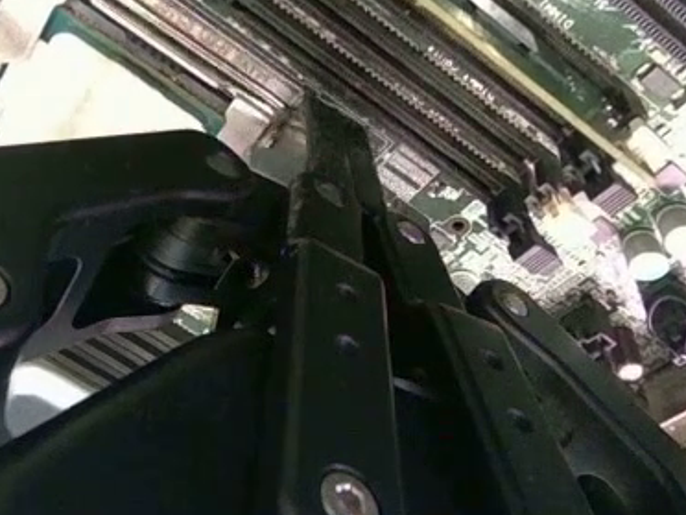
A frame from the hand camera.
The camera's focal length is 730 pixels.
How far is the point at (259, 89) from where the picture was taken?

15.3 centimeters.

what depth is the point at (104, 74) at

14.8 centimeters.

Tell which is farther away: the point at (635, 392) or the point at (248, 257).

The point at (635, 392).

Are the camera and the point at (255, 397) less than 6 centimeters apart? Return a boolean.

False

